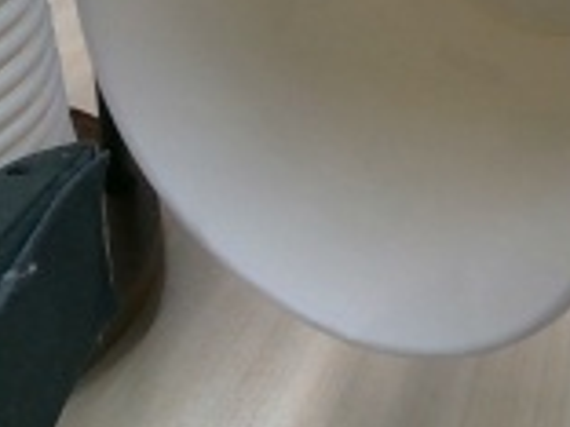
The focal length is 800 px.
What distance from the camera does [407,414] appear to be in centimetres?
16.7

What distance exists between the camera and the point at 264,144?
0.111 m

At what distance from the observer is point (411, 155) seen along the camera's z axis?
4.53 inches

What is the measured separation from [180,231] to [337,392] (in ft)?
0.197

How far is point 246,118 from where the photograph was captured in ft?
0.363

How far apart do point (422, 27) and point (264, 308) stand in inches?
3.24

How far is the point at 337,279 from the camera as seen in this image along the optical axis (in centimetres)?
10.5

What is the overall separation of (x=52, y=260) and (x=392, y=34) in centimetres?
6.9

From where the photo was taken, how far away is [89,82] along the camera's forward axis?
0.832 ft

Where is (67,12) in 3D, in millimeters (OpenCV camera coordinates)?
(-78, -73, 287)

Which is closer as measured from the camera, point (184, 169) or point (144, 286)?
point (184, 169)

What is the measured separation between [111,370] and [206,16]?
93 mm

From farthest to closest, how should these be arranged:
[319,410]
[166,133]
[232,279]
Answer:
[232,279]
[319,410]
[166,133]

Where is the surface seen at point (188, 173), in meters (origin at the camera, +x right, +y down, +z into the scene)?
(-0.013, -0.006, 0.107)

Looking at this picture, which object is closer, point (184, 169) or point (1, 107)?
point (184, 169)

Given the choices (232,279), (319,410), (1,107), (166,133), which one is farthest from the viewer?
(232,279)

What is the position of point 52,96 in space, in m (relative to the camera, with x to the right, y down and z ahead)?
(-0.046, -0.023, 0.159)

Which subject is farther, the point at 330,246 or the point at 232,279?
the point at 232,279

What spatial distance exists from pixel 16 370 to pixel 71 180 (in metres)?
0.021

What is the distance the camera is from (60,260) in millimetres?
84

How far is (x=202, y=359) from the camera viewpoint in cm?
17.5

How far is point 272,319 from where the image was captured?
0.184 meters

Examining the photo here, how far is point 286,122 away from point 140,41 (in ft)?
0.080
